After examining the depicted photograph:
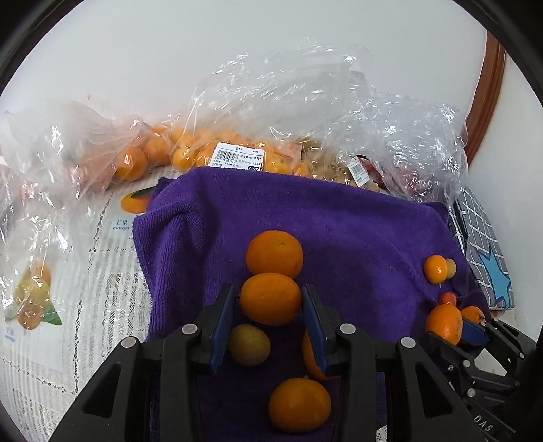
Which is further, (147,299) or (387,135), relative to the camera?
(387,135)

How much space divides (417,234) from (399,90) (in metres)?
0.30

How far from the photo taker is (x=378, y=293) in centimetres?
16.4

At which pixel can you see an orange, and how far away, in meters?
(299, 405), 0.076 meters

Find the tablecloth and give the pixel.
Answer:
[68,306]

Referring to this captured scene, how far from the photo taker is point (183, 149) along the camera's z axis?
21.6 cm

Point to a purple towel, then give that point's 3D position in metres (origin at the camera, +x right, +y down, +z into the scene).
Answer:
(339, 221), at (0.077, -0.016, 0.214)

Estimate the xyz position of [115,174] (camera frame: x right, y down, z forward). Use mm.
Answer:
(-166, -66, 175)

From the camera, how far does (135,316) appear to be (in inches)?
4.52

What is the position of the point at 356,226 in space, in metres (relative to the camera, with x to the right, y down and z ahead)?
(0.096, -0.011, 0.215)

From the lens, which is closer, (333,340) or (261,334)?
(333,340)

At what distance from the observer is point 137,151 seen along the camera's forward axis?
7.48 inches

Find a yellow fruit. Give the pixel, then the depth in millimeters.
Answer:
[248,344], 101 millimeters

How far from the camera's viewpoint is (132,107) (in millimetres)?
219

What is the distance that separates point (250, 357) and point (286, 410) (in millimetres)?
36

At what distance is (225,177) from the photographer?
7.02 inches

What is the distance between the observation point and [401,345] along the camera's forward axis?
2.40 inches

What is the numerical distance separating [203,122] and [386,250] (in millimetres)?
256

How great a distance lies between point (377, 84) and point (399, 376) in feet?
1.41

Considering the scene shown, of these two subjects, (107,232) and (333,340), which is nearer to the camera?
(333,340)

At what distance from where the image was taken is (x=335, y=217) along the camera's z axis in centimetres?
21.4
